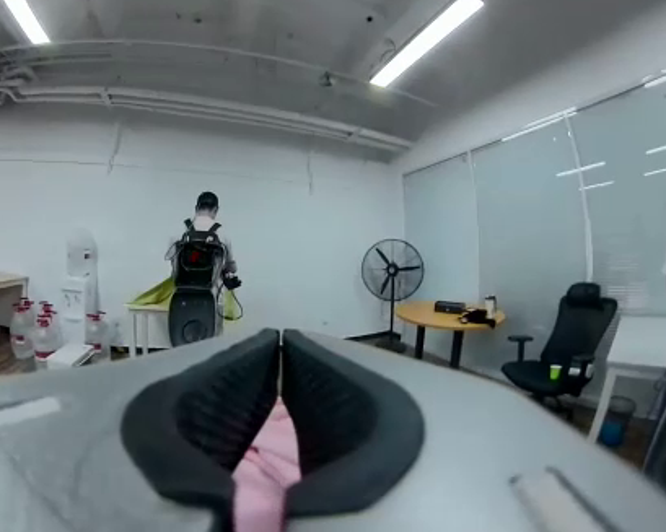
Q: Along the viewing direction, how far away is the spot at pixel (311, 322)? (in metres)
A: 3.32 meters.
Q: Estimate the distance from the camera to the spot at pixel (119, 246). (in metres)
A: 2.12 meters.
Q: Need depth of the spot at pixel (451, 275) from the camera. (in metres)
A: 2.95 meters.
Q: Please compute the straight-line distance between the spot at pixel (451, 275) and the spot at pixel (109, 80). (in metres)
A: 4.89 meters.
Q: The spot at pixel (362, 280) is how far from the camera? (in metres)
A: 3.61 meters.
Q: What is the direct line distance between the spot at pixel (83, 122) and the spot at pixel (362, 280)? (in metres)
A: 4.34 meters.
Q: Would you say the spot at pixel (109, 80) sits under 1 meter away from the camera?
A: Nope.
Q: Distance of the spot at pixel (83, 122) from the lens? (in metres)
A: 1.67 meters.
